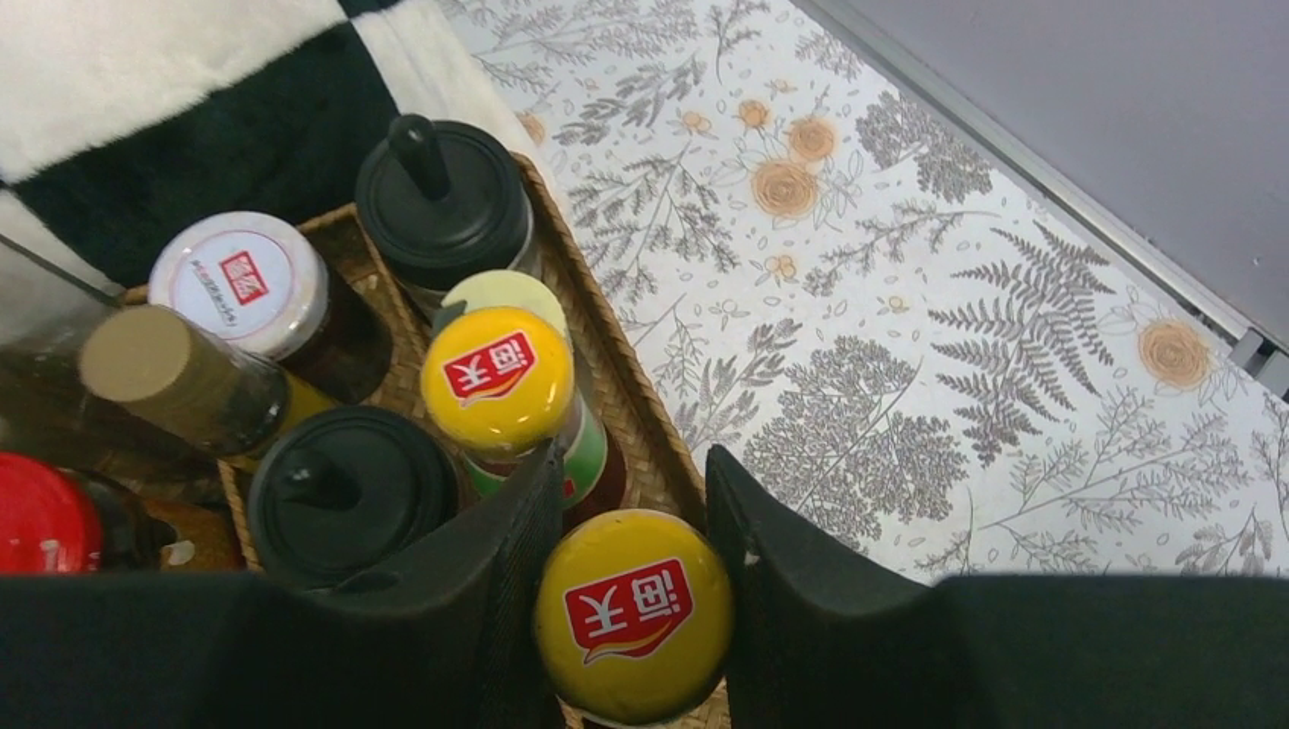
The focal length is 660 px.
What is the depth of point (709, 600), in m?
0.098
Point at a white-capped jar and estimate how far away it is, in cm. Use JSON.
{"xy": [243, 277], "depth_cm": 24.3}
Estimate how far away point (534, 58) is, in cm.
40.5
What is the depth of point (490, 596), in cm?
7.2
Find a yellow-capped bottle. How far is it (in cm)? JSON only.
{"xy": [499, 383], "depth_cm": 13.7}
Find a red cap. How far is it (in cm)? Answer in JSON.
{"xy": [50, 530], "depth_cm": 17.6}
